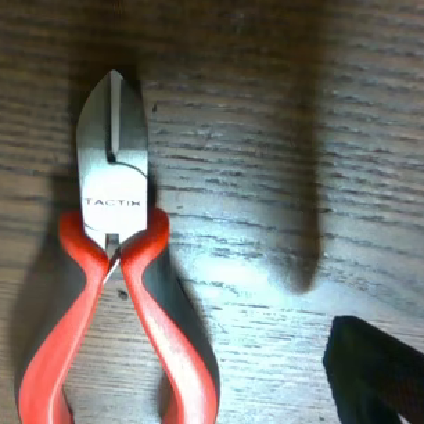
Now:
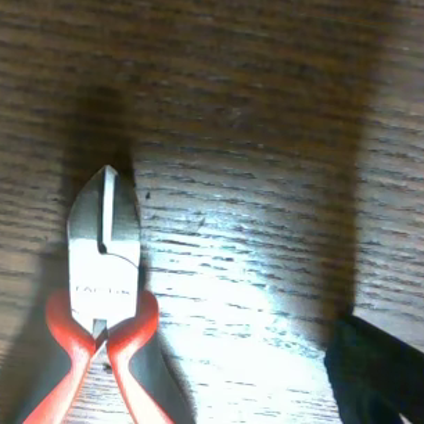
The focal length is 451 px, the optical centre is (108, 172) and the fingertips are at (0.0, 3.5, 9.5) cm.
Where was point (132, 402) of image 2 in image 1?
[149, 321]
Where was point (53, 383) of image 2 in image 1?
[67, 304]
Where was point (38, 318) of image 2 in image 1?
[51, 244]
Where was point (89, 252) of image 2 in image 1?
[98, 163]
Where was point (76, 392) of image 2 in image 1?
[91, 315]
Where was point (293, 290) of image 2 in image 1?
[301, 205]
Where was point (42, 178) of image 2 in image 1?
[50, 95]
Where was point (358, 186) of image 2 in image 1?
[365, 90]
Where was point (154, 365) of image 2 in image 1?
[167, 281]
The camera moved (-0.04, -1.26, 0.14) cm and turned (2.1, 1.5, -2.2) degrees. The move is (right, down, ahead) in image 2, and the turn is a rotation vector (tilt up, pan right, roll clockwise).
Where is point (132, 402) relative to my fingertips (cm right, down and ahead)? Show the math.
Match in image 1: (149, 321)
Lens distortion: small
Without the rotation = (149, 321) rotated by (-2.1, -1.5, 2.2) degrees = (131, 341)
Shift in y = 341 - 402 = -61 px
Pixels from centre = 341 - 172 = 169 px
Depth = (focal length * move down - pixels from centre * move ahead) / shift = (451 * (-1.26) - 169 * 0.14) / (-61) = (-568.26 - 23.66) / (-61) = -591.92 / (-61) = 9.7 cm
Right of the camera = (x - centre x) * depth / focal length = (132 - 108) * 9.7 / 451 = 0.5 cm
Down from the camera = (y - centre y) * depth / focal length = (402 - 172) * 9.7 / 451 = 4.9 cm
Offset = (right, down, depth) - fingertips = (0.5, 4.9, 9.7) - (0.0, 3.5, 9.5) = (0.5, 1.4, 0.2) cm
Between the fingers? maybe
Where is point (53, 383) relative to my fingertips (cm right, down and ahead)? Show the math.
Match in image 1: (67, 304)
Lens distortion: small
Without the rotation = (67, 304) rotated by (-2.1, -1.5, 2.2) degrees = (49, 321)
Shift in y = 321 - 383 = -62 px
Pixels from centre = 321 - 172 = 149 px
Depth = (focal length * move down - pixels from centre * move ahead) / shift = (451 * (-1.26) - 149 * 0.14) / (-62) = (-568.26 - 20.86) / (-62) = -589.12 / (-62) = 9.5 cm
Right of the camera = (x - centre x) * depth / focal length = (53 - 108) * 9.5 / 451 = -1.2 cm
Down from the camera = (y - centre y) * depth / focal length = (383 - 172) * 9.5 / 451 = 4.4 cm
Offset = (right, down, depth) - fingertips = (-1.2, 4.4, 9.5) - (0.0, 3.5, 9.5) = (-1.2, 0.9, 0.0) cm
Between the fingers? yes
